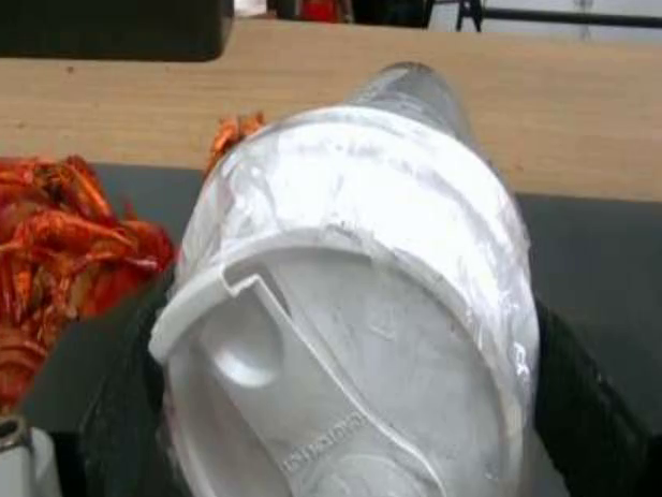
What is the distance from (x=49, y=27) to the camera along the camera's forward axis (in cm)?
38.3

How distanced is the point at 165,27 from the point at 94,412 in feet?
1.149

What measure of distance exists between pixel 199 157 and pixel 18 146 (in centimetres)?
10.8

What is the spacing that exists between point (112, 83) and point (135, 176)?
0.124 metres

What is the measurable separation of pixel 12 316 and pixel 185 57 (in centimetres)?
27.6

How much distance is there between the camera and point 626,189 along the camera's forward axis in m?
0.291

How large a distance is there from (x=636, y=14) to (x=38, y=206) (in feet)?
9.310

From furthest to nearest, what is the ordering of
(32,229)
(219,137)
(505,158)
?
(505,158) → (219,137) → (32,229)

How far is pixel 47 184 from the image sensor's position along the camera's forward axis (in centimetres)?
21.6

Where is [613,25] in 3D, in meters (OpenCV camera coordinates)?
(1.275, -0.757, 2.480)

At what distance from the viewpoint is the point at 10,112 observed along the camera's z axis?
12.75 inches

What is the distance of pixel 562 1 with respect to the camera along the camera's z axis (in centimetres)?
244.6

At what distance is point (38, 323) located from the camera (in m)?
0.151

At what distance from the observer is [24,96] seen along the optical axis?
0.341 meters

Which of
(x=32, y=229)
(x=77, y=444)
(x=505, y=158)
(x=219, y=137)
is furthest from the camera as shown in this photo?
(x=505, y=158)

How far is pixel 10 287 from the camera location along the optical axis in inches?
6.38

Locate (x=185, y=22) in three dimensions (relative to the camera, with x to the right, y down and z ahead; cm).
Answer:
(-11.1, -12.8, 39.0)

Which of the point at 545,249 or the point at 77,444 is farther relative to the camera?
the point at 545,249

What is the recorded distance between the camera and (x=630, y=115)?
367 millimetres

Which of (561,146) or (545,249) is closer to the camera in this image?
(545,249)

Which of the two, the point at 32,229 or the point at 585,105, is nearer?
the point at 32,229

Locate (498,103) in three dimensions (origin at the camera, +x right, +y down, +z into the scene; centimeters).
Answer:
(11.4, -7.4, 36.9)

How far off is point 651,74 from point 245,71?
317 mm
